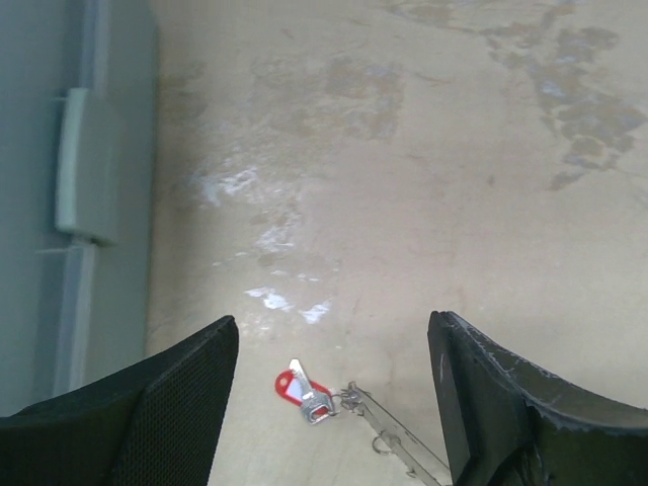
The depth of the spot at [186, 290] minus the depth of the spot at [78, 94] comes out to eleven centimetres.
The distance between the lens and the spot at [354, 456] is thirty-four centimetres.
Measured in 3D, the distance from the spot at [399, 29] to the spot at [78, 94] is twenty-nine centimetres.
